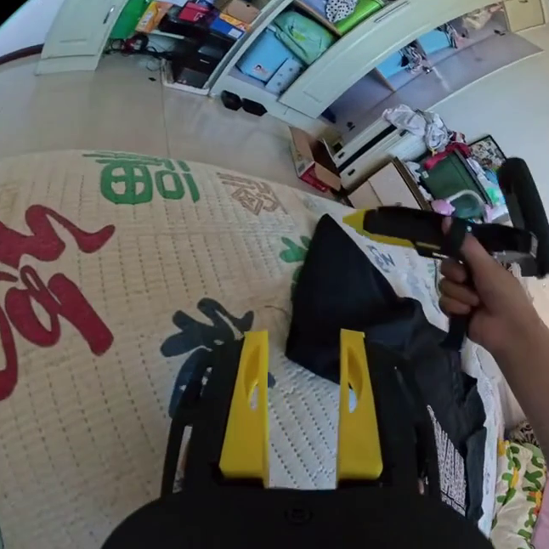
Is the surface at column 216, row 240 nearer to the camera than the surface at column 397, row 182, or the other way round?
Answer: the surface at column 216, row 240
distance from camera to the surface at column 456, row 274, in millimetres?
Answer: 161 millimeters
Is it more than 66 millimeters from the camera to the surface at column 468, row 289? Answer yes or no.
Answer: yes
In this photo, does the surface at column 166, row 277 lie less than 200 millimeters from the point the shot was taken from? Answer yes or no.
Answer: yes
What is the true 3D distance from the surface at column 333, row 264 to the surface at column 456, row 274, in millimetres?
Answer: 144 millimeters
